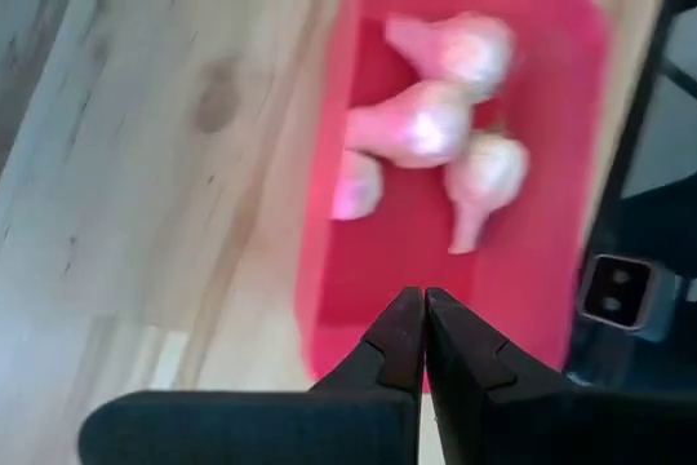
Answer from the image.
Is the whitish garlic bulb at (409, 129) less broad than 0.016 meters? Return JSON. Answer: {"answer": false}
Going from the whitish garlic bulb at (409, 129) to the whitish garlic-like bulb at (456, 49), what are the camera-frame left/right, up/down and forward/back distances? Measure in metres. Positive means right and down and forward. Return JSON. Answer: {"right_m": 0.022, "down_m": -0.038, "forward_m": 0.002}
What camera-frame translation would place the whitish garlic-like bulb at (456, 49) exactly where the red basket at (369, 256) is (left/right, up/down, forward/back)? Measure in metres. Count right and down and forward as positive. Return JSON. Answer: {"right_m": -0.042, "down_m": 0.098, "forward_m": 0.031}
